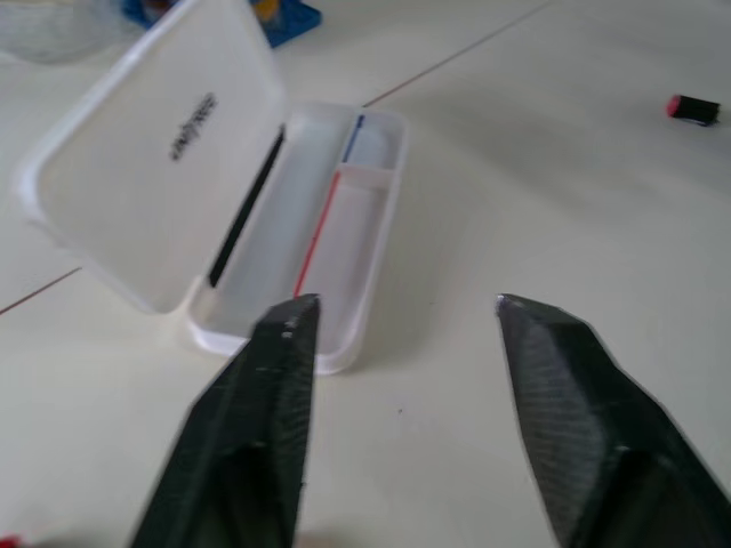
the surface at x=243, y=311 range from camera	24 cm.
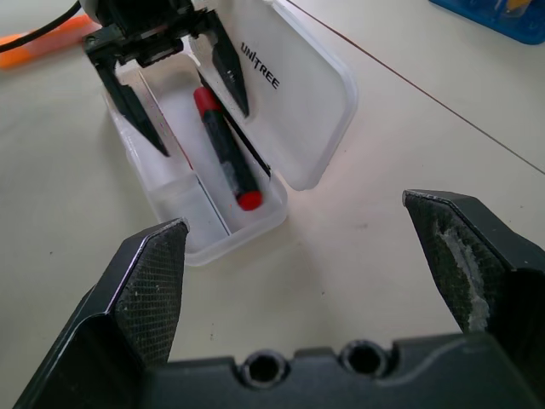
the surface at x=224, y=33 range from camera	24 cm.
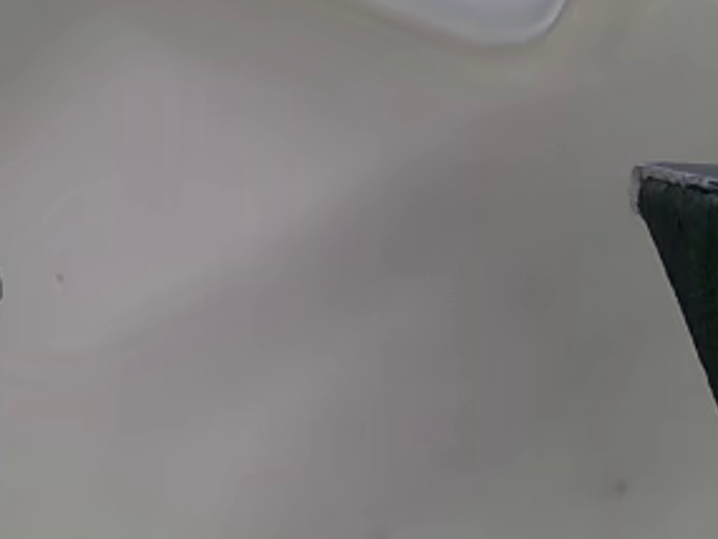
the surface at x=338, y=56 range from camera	24 cm.
